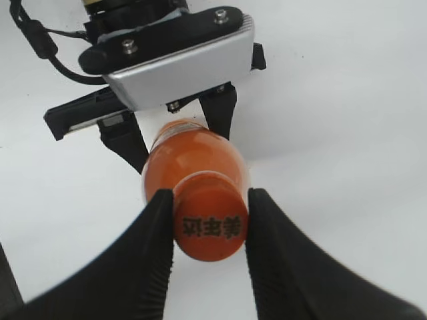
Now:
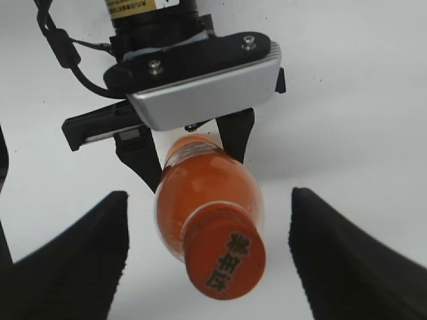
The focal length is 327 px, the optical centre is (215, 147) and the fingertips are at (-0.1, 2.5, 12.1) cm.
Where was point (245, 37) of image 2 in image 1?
[217, 11]
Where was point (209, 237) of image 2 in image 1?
[192, 202]
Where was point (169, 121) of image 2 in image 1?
[148, 99]
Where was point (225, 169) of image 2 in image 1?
[208, 143]
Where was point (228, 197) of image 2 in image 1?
[212, 167]
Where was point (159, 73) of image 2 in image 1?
[133, 52]
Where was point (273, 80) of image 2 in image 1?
[248, 52]
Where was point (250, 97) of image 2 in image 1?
[226, 69]
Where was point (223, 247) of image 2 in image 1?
[207, 210]
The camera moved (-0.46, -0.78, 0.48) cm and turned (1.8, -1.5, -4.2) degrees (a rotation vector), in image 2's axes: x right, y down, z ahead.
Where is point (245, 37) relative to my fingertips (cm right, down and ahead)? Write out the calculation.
In image 1: (217, 11)
Lens distortion: small
Without the rotation = (217, 11) rotated by (-1.8, 1.5, 4.2) degrees = (235, 24)
Parallax in y = 24 − 37 = -13 px
Pixels from centre = 24 − 147 = -123 px
Depth = (focal length × move down − pixels from centre × move ahead) / parallax = (327 × (-0.78) − (-123) × 0.48) / (-13) = (-255.06 − (-59.04)) / (-13) = -196.02 / (-13) = 15.1 cm
Right of the camera = (x − centre x) × depth / focal length = (245 − 215) × 15.1 / 327 = 1.4 cm
Down from the camera = (y − centre y) × depth / focal length = (37 − 147) × 15.1 / 327 = -5.1 cm
From the fingertips = (right, down, depth) − fingertips = (1.4, -5.1, 15.1) − (-0.1, 2.5, 12.1) = (1.5, -7.6, 3.0) cm
Between the fingers? no
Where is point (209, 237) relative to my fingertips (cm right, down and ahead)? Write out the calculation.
In image 1: (192, 202)
Lens distortion: small
Without the rotation = (192, 202) rotated by (-1.8, 1.5, 4.2) degrees = (196, 211)
Parallax in y = 211 − 237 = -26 px
Pixels from centre = 211 − 147 = 64 px
Depth = (focal length × move down − pixels from centre × move ahead) / parallax = (327 × (-0.78) − 64 × 0.48) / (-26) = (-255.06 − 30.72) / (-26) = -285.78 / (-26) = 11.0 cm
Right of the camera = (x − centre x) × depth / focal length = (209 − 215) × 11.0 / 327 = -0.2 cm
Down from the camera = (y − centre y) × depth / focal length = (237 − 147) × 11.0 / 327 = 3.0 cm
From the fingertips = (right, down, depth) − fingertips = (-0.2, 3.0, 11.0) − (-0.1, 2.5, 12.1) = (-0.1, 0.5, -1.1) cm
Between the fingers? yes
